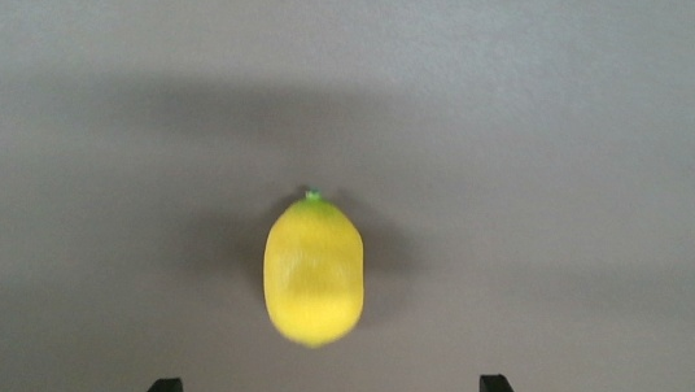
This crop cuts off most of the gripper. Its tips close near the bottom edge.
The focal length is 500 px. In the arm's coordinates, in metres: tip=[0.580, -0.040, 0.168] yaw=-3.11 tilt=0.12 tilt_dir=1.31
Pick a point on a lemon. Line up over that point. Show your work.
Lemon: at (313, 274)
Where the gripper would land: (352, 256)
Error right in the image: about -0.020 m
Error up in the image: about -0.005 m
Image right, in the arm's axes = (cos(yaw), sin(yaw)) = (cos(-3.11), sin(-3.11)) = (-1.000, -0.032)
Image up, in the arm's axes = (-sin(yaw), cos(yaw)) = (0.032, -1.000)
Move = error right * image right + error up * image up = -0.020 * (-1.000, -0.032) + (-0.005) * (0.032, -1.000) = (0.020, 0.006) m
New position = tip + move = (0.580, -0.040) + (0.020, 0.006) = (0.600, -0.034) m
Length of the move = sqrt(0.020^2 + 0.006^2) = 0.021 m
Already lined up (within 0.02 m)? 0.021 >= 0.02, so no
